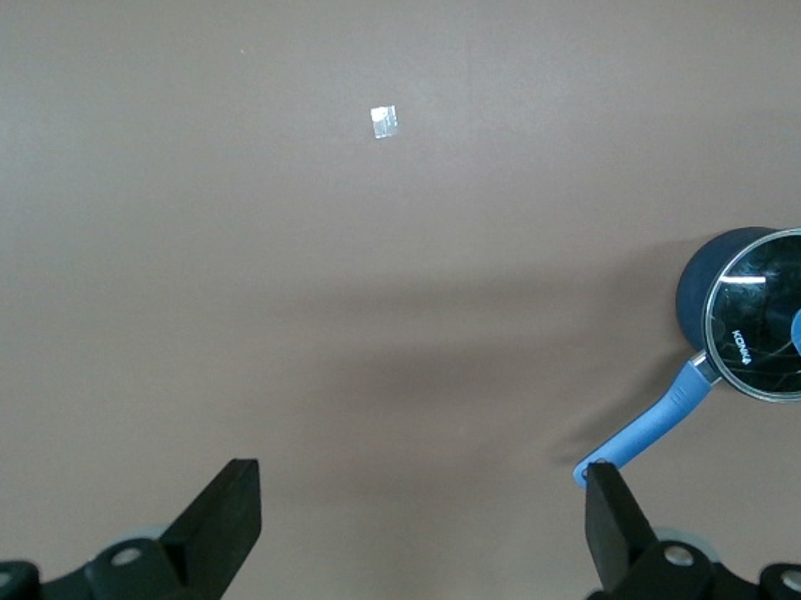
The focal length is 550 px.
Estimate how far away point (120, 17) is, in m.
0.555
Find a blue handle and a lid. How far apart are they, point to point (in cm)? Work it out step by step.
Blue handle: at (691, 386), depth: about 53.7 cm
Lid: at (793, 322), depth: about 48.2 cm
Difference across the image: about 9.5 cm
Depth difference = 53.7 - 48.2 = 5.5 cm
Straight-line distance = sqrt(difference across the image^2 + depth difference^2) = sqrt(9.5^2 + 5.5^2) = 11.0 cm
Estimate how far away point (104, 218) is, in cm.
58.7
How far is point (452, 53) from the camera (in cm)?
56.1
